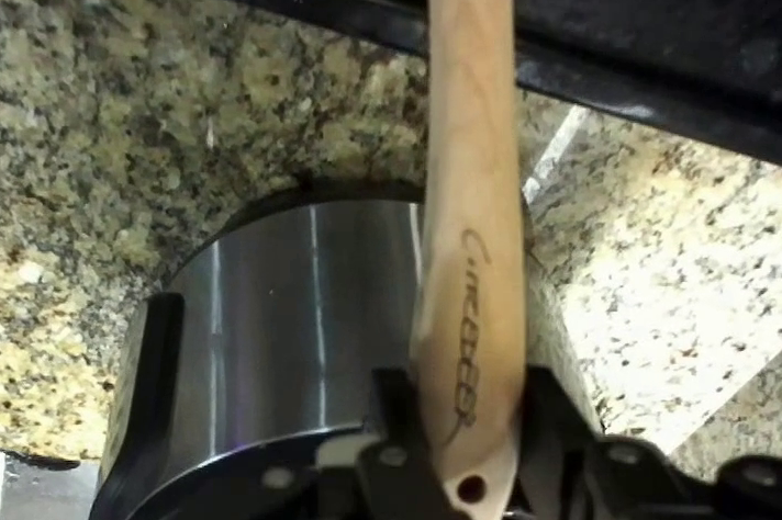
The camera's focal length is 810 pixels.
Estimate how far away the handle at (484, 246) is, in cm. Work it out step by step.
True size ≈ 2.0 cm
Edge pixels: (423, 246), (523, 246)
Apparent size = 523 − 423 = 100 px
Distance from the camera = focal length × true size ÷ apparent size = 810 × 2.0 ÷ 100 = 16.2 cm
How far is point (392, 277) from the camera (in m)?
0.35
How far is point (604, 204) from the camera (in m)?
0.44
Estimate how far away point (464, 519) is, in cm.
10.3
